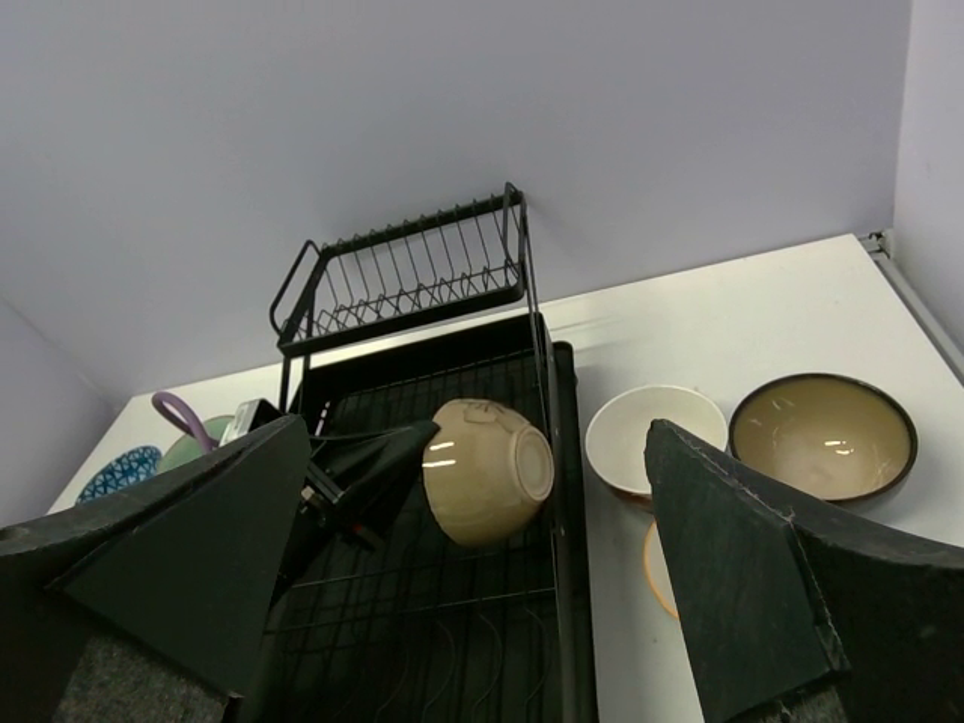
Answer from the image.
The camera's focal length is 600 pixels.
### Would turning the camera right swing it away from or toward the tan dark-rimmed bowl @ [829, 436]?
Toward.

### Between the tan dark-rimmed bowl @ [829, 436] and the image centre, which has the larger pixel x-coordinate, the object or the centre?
The object.

